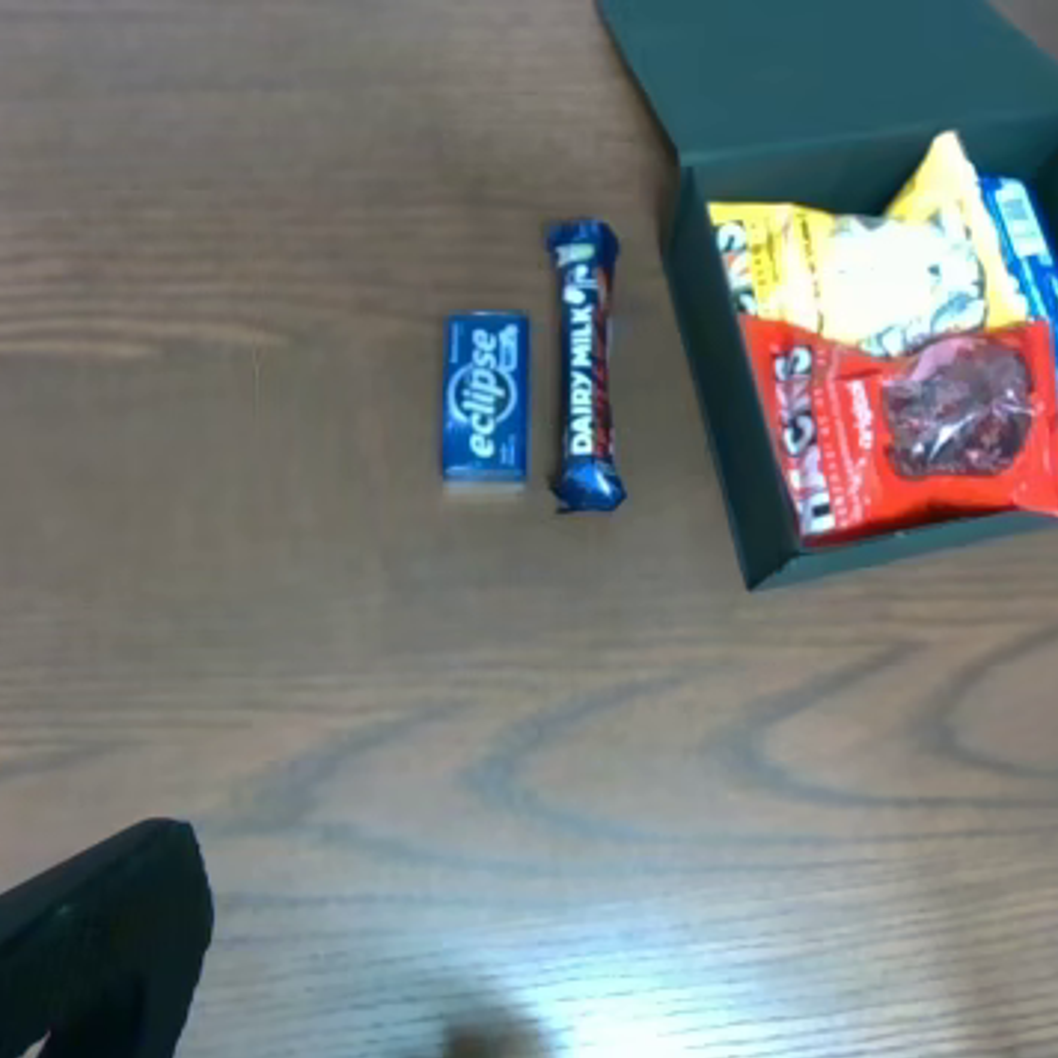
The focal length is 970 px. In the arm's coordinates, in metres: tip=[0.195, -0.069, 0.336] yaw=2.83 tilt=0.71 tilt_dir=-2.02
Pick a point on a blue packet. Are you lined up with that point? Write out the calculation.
Blue packet: at (485, 367)
Going straight down, the gripper lands at: (546, 801)
Offset right in the picture ≈ -0.035 m
Offset up in the picture ≈ 0.196 m
Picture right, in the arm's axes = (cos(yaw), sin(yaw)) = (cos(2.83), sin(2.83)) = (-0.952, 0.307)
Picture up, in the arm's axes = (-sin(yaw), cos(yaw)) = (-0.307, -0.952)
Move = offset right × picture right + offset up × picture up = -0.035 × (-0.952, 0.307) + 0.196 × (-0.307, -0.952) = (-0.027, -0.197) m
Target = tip + move = (0.195, -0.069) + (-0.027, -0.197) = (0.168, -0.266) m
Distance to move = √((-0.027)² + (-0.197)²) = 0.199 m
Lined up (within 0.02 m)? 0.199 ≥ 0.02, so no
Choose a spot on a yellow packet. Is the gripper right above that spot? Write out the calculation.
Yellow packet: at (940, 197)
Going straight down, the gripper lands at: (546, 801)
Offset right in the picture ≈ 0.171 m
Offset up in the picture ≈ 0.271 m
Picture right, in the arm's axes = (cos(yaw), sin(yaw)) = (cos(2.83), sin(2.83)) = (-0.952, 0.307)
Picture up, in the arm's axes = (-sin(yaw), cos(yaw)) = (-0.307, -0.952)
Move = offset right × picture right + offset up × picture up = 0.171 × (-0.952, 0.307) + 0.271 × (-0.307, -0.952) = (-0.246, -0.205) m
Target = tip + move = (0.195, -0.069) + (-0.246, -0.205) = (-0.051, -0.274) m
Distance to move = √((-0.246)² + (-0.205)²) = 0.320 m
Lined up (within 0.02 m)? 0.320 ≥ 0.02, so no
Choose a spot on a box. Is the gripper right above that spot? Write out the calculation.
Box: at (806, 90)
Going straight down, the gripper lands at: (546, 801)
Offset right in the picture ≈ 0.111 m
Offset up in the picture ≈ 0.326 m
Picture right, in the arm's axes = (cos(yaw), sin(yaw)) = (cos(2.83), sin(2.83)) = (-0.952, 0.307)
Picture up, in the arm's axes = (-sin(yaw), cos(yaw)) = (-0.307, -0.952)
Move = offset right × picture right + offset up × picture up = 0.111 × (-0.952, 0.307) + 0.326 × (-0.307, -0.952) = (-0.206, -0.276) m
Target = tip + move = (0.195, -0.069) + (-0.206, -0.276) = (-0.011, -0.345) m
Distance to move = √((-0.206)² + (-0.276)²) = 0.344 m
Lined up (within 0.02 m)? 0.344 ≥ 0.02, so no
